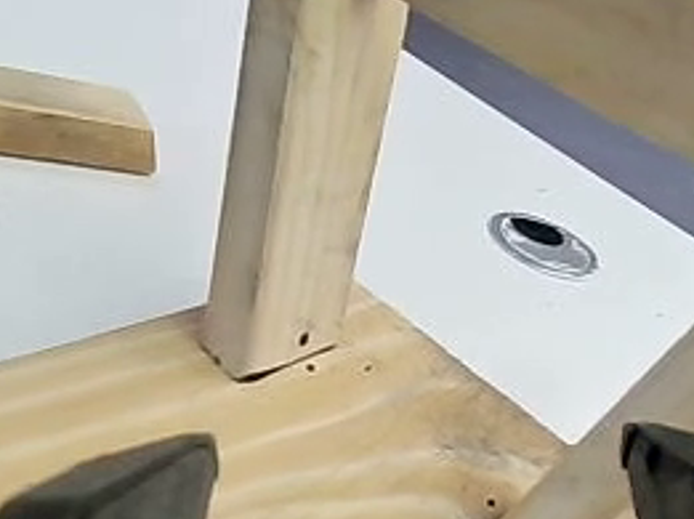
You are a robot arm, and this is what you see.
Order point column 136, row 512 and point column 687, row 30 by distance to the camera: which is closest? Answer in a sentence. Point column 136, row 512 sits closer.
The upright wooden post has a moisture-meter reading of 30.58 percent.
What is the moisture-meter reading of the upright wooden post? 30.58 percent
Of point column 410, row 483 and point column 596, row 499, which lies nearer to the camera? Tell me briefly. Going with point column 596, row 499.
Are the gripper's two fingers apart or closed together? The two fingers are spread apart.
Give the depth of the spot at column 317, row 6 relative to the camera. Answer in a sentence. The camera is 17.5 centimeters from the spot at column 317, row 6.
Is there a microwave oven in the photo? No, there is no microwave oven in view.
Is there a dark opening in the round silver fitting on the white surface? Yes, there is.
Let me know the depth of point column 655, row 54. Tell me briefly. 14.5 centimeters or so.
